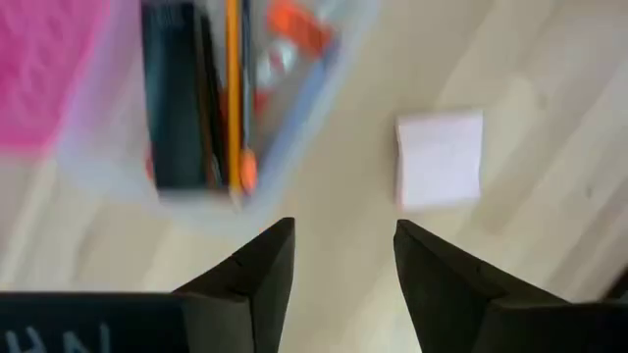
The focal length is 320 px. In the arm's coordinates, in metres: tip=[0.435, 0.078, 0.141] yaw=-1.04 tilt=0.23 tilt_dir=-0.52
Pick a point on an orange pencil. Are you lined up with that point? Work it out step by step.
Orange pencil: pixel (234, 88)
Spot straight below the gripper: (292, 161)
Gap right in the image ~ -0.040 m
Gap up in the image ~ 0.055 m
Image right, in the arm's axes = (cos(yaw), sin(yaw)) = (cos(-1.04), sin(-1.04)) = (0.506, -0.862)
Image up, in the arm's axes = (-sin(yaw), cos(yaw)) = (0.862, 0.506)
Move = gap right * image right + gap up * image up = -0.040 * (0.506, -0.862) + 0.055 * (0.862, 0.506) = (0.027, 0.062) m
Goal = tip + move = (0.435, 0.078) + (0.027, 0.062) = (0.462, 0.140) m
Length of the move = sqrt(0.027**2 + 0.062**2) = 0.068 m
Lined up (within 0.02 m)? 0.068 >= 0.02, so no
